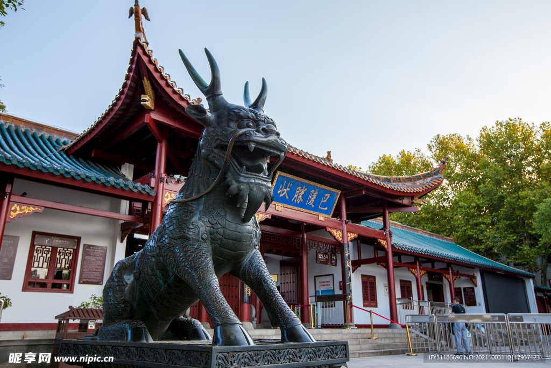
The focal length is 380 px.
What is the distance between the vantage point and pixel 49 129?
27.9ft

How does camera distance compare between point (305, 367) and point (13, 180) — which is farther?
point (13, 180)

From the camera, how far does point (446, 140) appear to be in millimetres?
26562

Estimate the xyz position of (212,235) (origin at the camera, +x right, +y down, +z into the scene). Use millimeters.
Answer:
(-290, 239, 1774)

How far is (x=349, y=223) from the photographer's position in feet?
32.5

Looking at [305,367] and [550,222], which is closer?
[305,367]

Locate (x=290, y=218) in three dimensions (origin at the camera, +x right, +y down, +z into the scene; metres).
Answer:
(0.34, 0.77, 8.64)

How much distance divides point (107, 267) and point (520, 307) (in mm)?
17324

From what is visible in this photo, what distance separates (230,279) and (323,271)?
11.1 feet

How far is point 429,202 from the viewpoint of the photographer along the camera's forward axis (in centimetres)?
2384

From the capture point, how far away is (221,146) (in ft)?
5.93

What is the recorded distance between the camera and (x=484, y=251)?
21.2m

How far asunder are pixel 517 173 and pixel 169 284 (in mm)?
22679

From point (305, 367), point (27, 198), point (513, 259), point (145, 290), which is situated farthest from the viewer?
point (513, 259)

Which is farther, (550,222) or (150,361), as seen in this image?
(550,222)

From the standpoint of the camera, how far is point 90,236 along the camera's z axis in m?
7.24

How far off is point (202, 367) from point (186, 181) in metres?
0.94

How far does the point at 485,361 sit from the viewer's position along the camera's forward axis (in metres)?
6.89

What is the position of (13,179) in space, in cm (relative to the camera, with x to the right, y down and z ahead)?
(-395, -7, 579)

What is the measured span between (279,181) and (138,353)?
673 centimetres

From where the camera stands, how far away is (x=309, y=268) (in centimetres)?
1215

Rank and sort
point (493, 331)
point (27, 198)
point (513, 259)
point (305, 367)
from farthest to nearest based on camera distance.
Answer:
point (513, 259)
point (493, 331)
point (27, 198)
point (305, 367)

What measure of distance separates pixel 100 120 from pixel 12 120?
307 cm
